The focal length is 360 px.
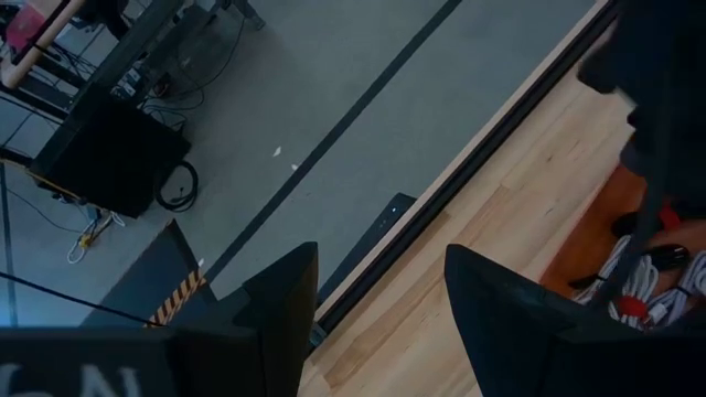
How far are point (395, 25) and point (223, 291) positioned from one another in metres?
1.72

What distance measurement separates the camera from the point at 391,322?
0.50 meters

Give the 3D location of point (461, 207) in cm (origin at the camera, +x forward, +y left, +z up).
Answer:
(51.4, -15.3, -0.8)

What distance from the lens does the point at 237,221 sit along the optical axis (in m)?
1.98

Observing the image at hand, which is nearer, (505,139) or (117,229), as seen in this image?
(505,139)

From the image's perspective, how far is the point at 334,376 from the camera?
509 millimetres

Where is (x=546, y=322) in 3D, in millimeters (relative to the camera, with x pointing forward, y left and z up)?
(63, -34, -21)

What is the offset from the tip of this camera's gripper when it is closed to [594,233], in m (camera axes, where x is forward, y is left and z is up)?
(0.294, -0.262, -0.017)

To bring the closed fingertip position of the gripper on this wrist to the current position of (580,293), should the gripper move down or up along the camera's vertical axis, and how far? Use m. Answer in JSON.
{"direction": "down", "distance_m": 0.085}

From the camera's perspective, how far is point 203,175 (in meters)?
2.26

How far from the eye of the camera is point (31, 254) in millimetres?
2926

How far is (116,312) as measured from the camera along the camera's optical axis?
215.0 centimetres

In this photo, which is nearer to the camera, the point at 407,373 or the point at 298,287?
the point at 298,287

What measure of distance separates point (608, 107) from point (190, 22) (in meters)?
3.31

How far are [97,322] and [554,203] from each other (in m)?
2.71

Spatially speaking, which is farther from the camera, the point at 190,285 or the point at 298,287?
the point at 190,285

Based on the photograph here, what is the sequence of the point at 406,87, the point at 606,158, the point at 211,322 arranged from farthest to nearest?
the point at 406,87 > the point at 606,158 > the point at 211,322

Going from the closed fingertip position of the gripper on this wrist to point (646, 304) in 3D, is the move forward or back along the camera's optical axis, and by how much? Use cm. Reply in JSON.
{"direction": "forward", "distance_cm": 25.7}

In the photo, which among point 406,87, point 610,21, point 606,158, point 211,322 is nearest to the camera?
point 211,322

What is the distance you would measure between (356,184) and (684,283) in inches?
54.87

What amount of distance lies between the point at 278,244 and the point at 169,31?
89.56 inches

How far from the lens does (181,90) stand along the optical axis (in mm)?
2766

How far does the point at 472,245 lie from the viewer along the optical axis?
48.8 cm

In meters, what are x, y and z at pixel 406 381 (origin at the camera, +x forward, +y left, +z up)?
(0.463, -0.066, -0.233)

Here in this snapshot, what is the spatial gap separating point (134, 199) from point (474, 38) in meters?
2.21

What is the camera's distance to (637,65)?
0.578 ft

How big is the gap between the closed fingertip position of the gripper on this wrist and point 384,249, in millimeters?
428
